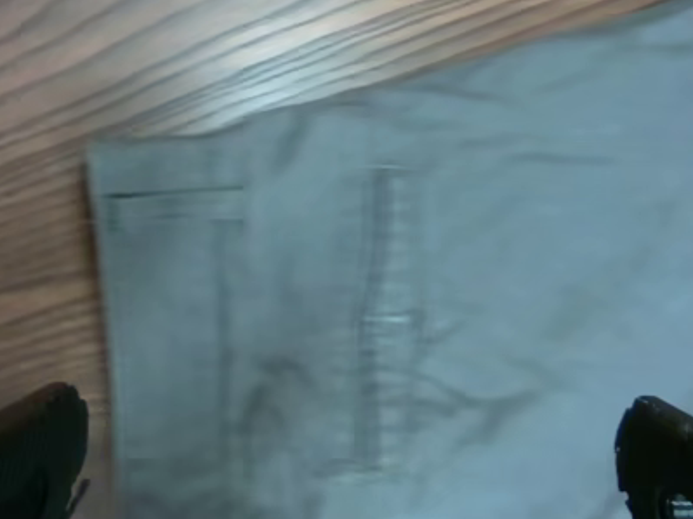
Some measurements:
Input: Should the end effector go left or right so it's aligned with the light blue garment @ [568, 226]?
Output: Right.
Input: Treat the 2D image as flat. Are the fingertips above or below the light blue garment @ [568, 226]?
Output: Below.
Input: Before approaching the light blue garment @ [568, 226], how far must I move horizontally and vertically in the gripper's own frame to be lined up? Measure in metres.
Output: 0.112 metres right; 0.063 metres down.
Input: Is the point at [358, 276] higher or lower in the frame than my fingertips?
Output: Higher.
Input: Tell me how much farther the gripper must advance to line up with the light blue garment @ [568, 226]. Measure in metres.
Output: About 0.194 metres.
